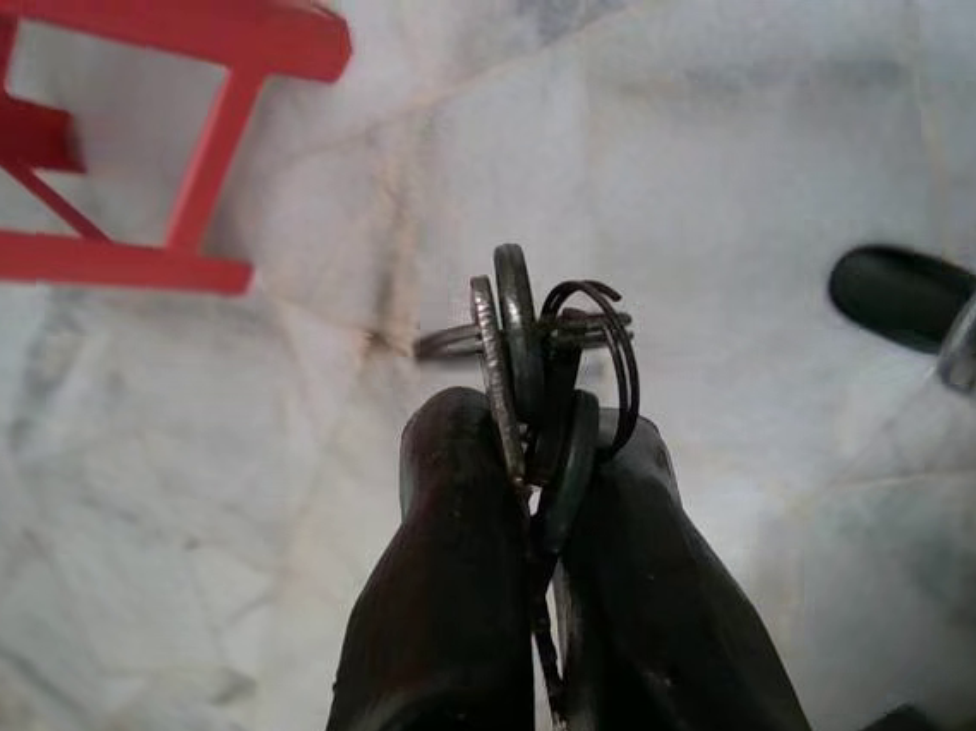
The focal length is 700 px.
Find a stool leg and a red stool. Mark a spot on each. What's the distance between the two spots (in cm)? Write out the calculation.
Stool leg: pixel (228, 115), depth: about 65.4 cm
Red stool: pixel (259, 38), depth: about 61.5 cm
Gap across the image: about 6.7 cm
Depth gap = 65.4 - 61.5 = 3.9 cm
Total distance = sqrt(gap across the image^2 + depth gap^2) = sqrt(6.7^2 + 3.9^2) = 7.8 cm
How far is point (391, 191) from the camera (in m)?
0.736
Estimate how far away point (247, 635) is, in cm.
100.5
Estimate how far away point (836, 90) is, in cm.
55.4
